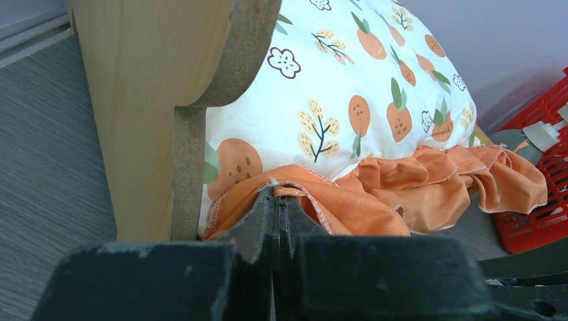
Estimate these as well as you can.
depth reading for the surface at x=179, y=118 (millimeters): 78
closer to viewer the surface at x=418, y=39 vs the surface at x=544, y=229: surface at x=418, y=39
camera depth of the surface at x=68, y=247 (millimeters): 213
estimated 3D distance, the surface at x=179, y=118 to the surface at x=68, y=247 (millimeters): 203
